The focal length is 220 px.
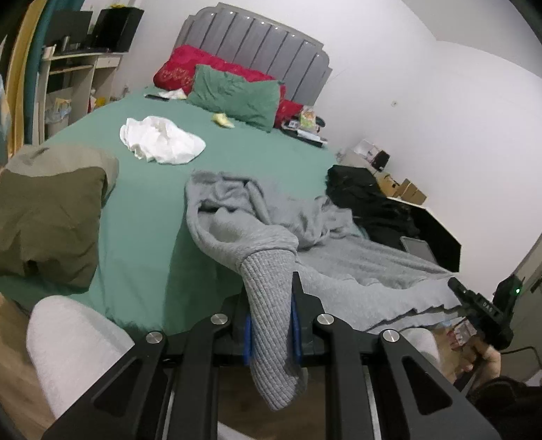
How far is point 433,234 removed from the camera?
3.272 ft

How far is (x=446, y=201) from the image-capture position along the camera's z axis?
149.9 centimetres

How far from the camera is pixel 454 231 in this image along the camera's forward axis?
1392mm

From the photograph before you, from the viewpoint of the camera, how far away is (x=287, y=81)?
1662 millimetres

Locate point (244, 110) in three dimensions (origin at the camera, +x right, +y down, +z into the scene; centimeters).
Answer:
(-16.0, -66.8, 119.8)

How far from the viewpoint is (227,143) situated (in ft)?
2.875

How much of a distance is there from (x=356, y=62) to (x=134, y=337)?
244.4 cm

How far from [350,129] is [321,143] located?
91.9 cm

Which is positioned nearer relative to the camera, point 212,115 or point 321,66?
point 212,115

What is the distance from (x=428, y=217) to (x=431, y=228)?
0.073 metres

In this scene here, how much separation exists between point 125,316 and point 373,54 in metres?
2.563

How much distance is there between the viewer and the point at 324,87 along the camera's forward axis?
1.787m

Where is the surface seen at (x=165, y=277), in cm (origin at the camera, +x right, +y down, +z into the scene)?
(-17.5, 9.6, 32.1)

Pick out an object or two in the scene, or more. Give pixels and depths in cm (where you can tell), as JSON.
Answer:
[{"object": "bed", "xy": [144, 216], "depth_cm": 38.9}, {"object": "grey sweater", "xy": [344, 251]}]

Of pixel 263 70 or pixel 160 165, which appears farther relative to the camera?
pixel 263 70

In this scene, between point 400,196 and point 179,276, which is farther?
point 400,196

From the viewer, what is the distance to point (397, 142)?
2105 mm

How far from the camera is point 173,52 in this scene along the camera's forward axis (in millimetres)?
1116
